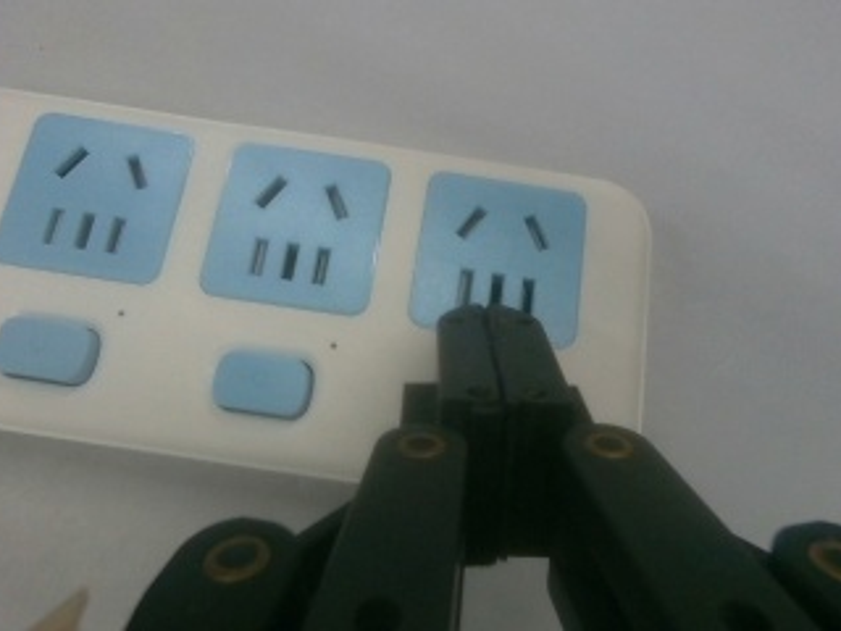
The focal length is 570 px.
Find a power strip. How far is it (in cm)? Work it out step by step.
Location: (169, 282)
Edges: (230, 460), (278, 133)
Apparent span = √((278 − 230)² + (460 − 133)²) = 331 px
Real span ≈ 6.7 cm
Distance from the camera = focal length × real span ÷ apparent span = 570 × 6.7 ÷ 331 = 11.5 cm
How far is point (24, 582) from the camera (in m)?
0.125
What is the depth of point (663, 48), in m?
0.168
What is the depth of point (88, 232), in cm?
11.3
